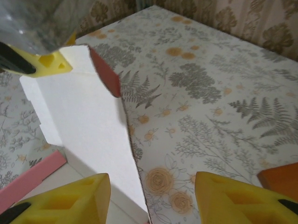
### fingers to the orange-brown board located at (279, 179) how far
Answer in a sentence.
The gap is 22.2 cm.

